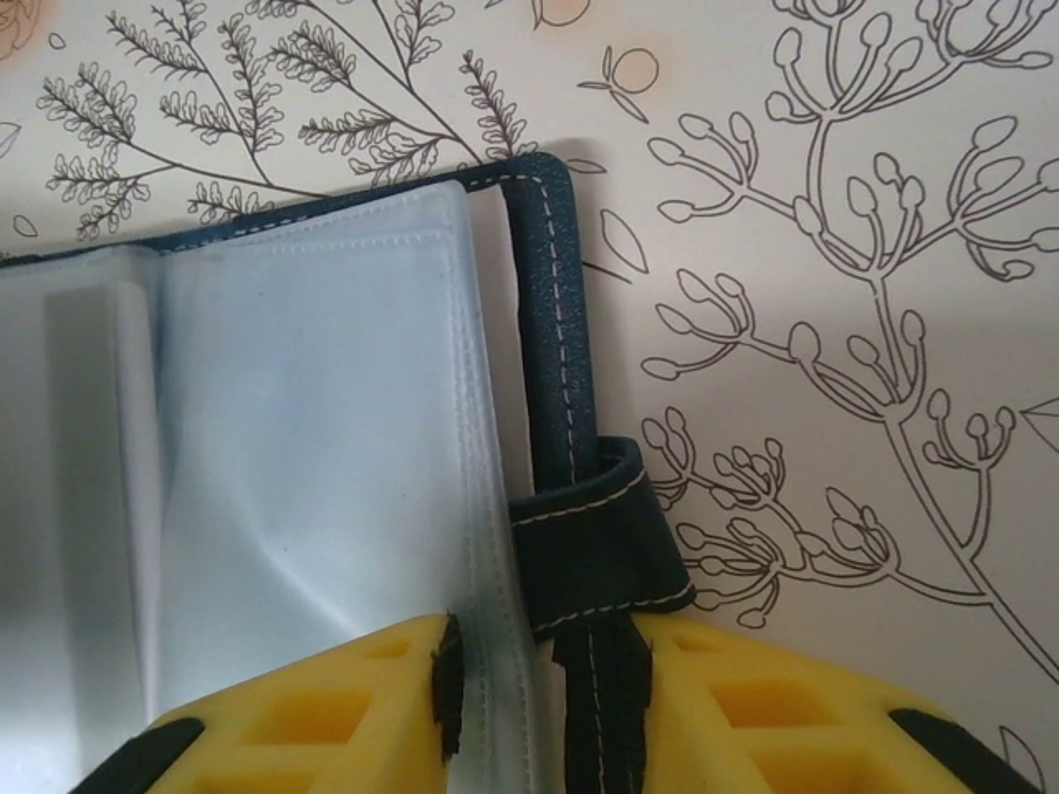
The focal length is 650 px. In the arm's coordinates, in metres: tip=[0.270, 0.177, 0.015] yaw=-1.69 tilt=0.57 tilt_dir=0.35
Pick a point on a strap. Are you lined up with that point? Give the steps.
Strap: at (603, 540)
Where the gripper would land: (542, 642)
Offset right in the image: about 0.010 m
Offset up in the image: about 0.015 m
Image right, in the arm's axes = (cos(yaw), sin(yaw)) = (cos(-1.69), sin(-1.69)) = (-0.119, -0.993)
Image up, in the arm's axes = (-sin(yaw), cos(yaw)) = (0.993, -0.119)
Move = offset right * image right + offset up * image up = 0.010 * (-0.119, -0.993) + 0.015 * (0.993, -0.119) = (0.014, -0.012) m
New position = tip + move = (0.270, 0.177) + (0.014, -0.012) = (0.284, 0.165) m
Length of the move = sqrt(0.014^2 + (-0.012)^2) = 0.018 m
Lined up (within 0.02 m)? 0.018 < 0.02, so yes
